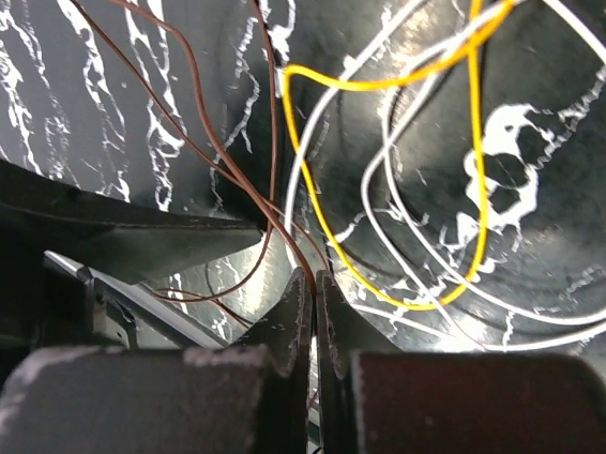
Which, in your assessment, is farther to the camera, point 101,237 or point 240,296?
point 240,296

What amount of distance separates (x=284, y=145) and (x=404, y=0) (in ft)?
0.241

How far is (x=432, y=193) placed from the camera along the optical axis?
15.1 cm

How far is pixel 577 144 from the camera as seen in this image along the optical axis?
0.118 metres

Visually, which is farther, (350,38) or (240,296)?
(240,296)

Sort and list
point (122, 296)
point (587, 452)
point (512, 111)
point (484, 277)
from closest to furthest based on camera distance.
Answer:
point (587, 452), point (512, 111), point (484, 277), point (122, 296)

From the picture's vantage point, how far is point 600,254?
0.128 meters

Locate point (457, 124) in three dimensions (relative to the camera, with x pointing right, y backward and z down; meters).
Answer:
(0.051, -0.135, -0.033)

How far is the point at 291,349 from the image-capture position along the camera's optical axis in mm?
79

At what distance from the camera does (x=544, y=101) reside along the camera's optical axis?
11.8cm

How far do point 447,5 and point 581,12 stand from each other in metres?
0.035

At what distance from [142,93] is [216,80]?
5.3 cm

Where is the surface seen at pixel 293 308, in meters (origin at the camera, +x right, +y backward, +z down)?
(-0.002, -0.104, 0.020)

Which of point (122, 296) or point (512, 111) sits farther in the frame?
point (122, 296)

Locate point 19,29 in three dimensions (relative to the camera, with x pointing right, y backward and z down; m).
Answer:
(-0.163, -0.245, -0.114)

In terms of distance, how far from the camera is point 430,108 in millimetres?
137

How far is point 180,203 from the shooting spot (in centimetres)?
23.7

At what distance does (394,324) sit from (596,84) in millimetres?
123

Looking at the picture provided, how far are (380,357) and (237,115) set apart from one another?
0.544 ft

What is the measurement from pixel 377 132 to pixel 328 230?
5.1cm

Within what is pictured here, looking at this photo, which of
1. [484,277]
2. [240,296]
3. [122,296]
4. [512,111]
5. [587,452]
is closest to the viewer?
[587,452]

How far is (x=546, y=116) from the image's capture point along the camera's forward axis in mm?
119

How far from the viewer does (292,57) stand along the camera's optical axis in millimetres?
157
